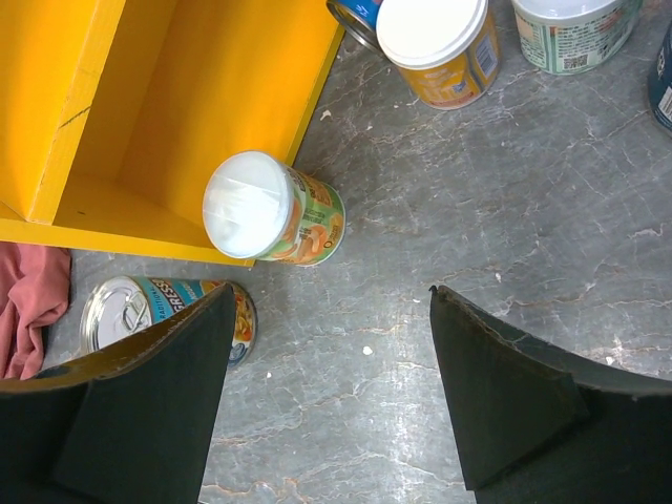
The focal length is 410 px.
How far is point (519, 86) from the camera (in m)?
0.281
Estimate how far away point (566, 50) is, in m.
0.239
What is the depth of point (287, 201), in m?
0.263
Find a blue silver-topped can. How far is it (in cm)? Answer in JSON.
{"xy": [658, 100], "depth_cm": 22.3}
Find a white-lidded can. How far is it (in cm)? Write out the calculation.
Pixel: (568, 36)
Edge pixels: (520, 37), (627, 37)
Size in the image = 627 − 520 = 107 px
Physical size ≈ 6.2 cm
Depth = focal length × physical size ÷ size in the image = 410 × 6.2 ÷ 107 = 23.8 cm
